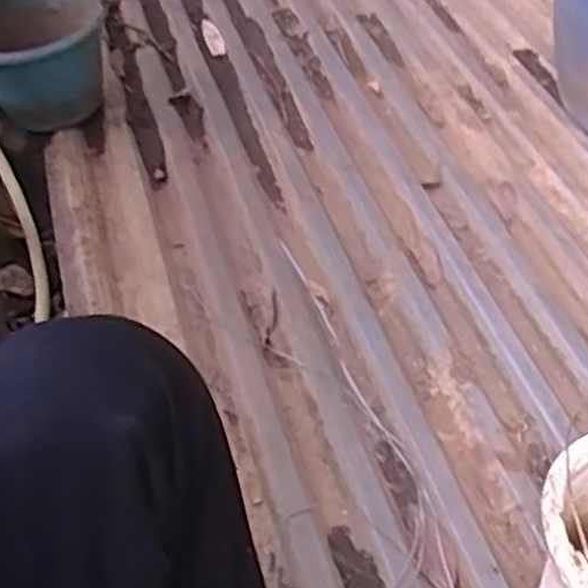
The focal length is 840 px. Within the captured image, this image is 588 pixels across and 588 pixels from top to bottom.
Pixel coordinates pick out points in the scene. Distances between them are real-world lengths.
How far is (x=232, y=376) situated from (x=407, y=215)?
0.405 m

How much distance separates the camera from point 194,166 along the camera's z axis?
4.485 ft

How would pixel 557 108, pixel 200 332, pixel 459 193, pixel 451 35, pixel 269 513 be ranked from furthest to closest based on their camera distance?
pixel 451 35 > pixel 557 108 > pixel 459 193 > pixel 200 332 > pixel 269 513

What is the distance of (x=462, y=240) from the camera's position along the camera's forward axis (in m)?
1.228

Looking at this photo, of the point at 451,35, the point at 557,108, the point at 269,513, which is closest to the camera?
the point at 269,513

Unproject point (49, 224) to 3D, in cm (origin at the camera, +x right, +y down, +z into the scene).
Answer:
(-36.7, -10.2, 128.0)

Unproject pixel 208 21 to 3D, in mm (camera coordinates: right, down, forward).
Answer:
(-159, -500, 1626)

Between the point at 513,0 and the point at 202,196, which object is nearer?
the point at 202,196

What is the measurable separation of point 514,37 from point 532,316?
0.735m

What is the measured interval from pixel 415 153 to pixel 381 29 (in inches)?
14.48

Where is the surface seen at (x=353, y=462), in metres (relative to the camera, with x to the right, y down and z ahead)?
(0.066, 0.189, 0.922)

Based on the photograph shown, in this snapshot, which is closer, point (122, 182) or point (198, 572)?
point (198, 572)

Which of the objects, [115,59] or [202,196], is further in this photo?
[115,59]

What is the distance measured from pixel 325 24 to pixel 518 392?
0.931 metres

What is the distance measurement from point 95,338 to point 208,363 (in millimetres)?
657

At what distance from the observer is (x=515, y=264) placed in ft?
3.884

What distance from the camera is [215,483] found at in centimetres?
44.9

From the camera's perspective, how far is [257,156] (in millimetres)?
1396

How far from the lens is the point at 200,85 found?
1510 mm

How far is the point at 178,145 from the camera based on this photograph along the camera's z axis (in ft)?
4.560

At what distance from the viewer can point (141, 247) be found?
1195 millimetres

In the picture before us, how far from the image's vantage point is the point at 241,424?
0.965 m

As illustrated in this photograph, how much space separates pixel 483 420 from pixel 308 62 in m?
0.868
